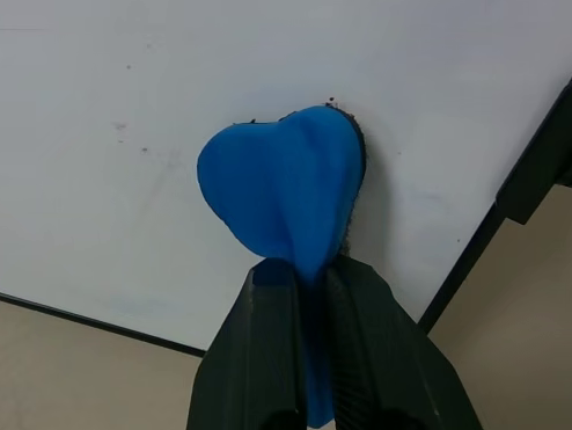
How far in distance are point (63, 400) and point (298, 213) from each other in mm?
120

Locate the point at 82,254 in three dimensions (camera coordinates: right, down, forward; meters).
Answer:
(-0.061, 0.012, 0.132)

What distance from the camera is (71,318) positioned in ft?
0.517

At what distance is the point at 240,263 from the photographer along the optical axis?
0.402 feet

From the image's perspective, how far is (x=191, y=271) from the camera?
0.129 m

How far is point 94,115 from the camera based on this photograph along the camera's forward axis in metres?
0.104

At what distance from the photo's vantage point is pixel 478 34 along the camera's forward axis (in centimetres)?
8.5

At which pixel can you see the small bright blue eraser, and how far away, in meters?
(287,189), 0.089 meters

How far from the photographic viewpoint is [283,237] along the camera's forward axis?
0.309ft

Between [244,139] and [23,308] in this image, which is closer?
[244,139]

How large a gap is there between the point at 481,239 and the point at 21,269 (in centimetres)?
13.7

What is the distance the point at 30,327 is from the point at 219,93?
0.119 m

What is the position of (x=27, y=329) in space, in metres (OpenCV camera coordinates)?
(-0.093, 0.041, 0.157)

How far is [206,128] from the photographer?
10.2 cm

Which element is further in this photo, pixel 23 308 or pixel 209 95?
pixel 23 308

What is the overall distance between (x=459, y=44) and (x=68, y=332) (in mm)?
150

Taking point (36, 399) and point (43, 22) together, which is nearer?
point (43, 22)

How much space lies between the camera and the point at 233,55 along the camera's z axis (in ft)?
0.297
